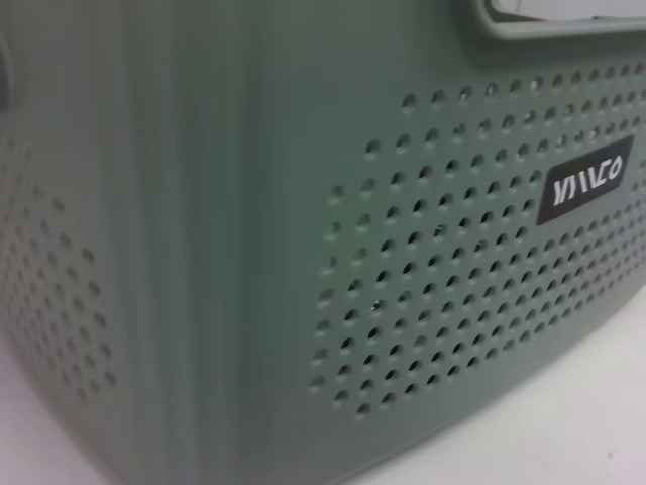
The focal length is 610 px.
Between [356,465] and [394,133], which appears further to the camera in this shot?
[356,465]

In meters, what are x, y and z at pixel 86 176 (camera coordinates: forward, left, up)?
(0.144, 0.054, 0.016)

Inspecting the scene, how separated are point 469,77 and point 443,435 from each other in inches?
5.95

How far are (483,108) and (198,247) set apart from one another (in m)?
0.09

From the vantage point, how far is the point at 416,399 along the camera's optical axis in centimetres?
21.6

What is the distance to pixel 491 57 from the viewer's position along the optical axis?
0.524 feet

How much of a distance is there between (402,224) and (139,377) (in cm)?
8.3

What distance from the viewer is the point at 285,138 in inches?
5.27

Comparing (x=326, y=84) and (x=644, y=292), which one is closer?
(x=326, y=84)

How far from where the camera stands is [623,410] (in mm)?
273

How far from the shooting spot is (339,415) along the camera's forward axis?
194mm

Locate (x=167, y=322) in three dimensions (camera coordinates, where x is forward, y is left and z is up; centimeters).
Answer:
(15.1, 3.7, -1.9)

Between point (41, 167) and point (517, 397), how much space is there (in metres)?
0.21

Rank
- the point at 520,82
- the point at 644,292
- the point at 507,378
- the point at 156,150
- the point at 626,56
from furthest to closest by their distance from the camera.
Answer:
the point at 644,292
the point at 507,378
the point at 626,56
the point at 520,82
the point at 156,150

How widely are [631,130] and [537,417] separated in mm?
123

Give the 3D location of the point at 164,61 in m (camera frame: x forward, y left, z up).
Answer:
(0.119, 0.029, 0.036)

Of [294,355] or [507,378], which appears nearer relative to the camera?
[294,355]

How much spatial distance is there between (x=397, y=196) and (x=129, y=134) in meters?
0.07

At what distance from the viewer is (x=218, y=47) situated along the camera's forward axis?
0.387 feet

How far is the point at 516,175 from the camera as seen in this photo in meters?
0.19

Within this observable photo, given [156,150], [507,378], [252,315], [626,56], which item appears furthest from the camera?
[507,378]

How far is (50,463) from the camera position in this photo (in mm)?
224

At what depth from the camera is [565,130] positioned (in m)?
0.20
